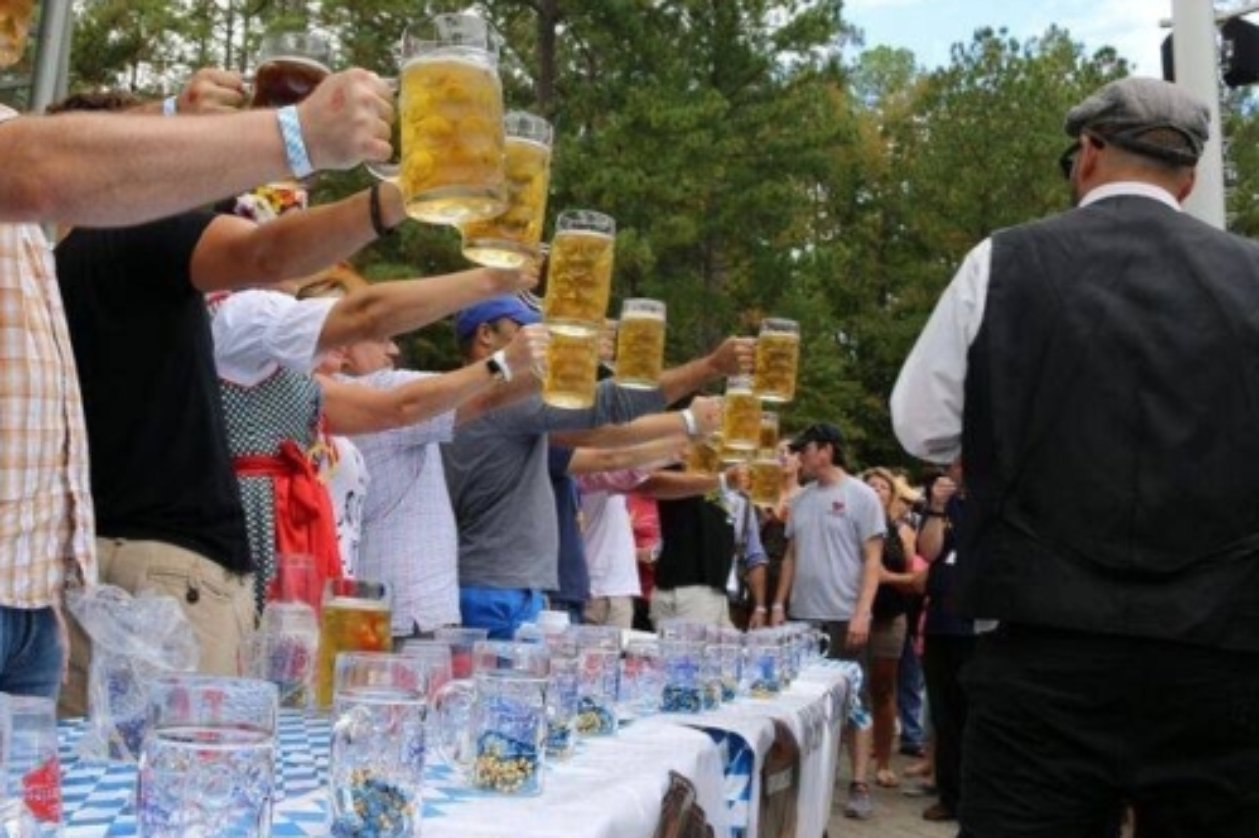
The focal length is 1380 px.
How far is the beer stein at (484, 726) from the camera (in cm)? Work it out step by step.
Edge pixels: (491, 640), (491, 793)
Physical span ≈ 19.4 cm
Span in the image = 793 - 640 = 153 px
Depth = focal length * physical span / span in the image = 1380 * 19.4 / 153 = 175.0 cm
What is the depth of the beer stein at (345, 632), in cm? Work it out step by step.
Edge pixels: (339, 578), (331, 708)
Physical span ≈ 20.4 cm
Span in the image = sqrt((339 - 331)^2 + (708 - 578)^2) = 130 px
Depth = focal length * physical span / span in the image = 1380 * 20.4 / 130 = 216.6 cm
